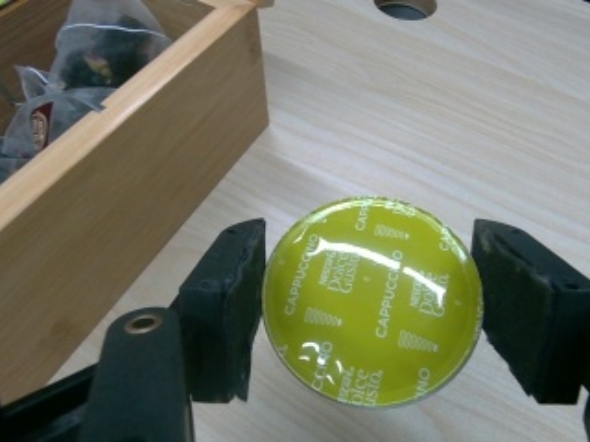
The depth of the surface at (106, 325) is 18 cm.
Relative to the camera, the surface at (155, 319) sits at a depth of 7 cm.
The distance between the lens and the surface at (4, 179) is 14 cm.
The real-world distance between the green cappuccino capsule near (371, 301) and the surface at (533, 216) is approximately 17 cm.
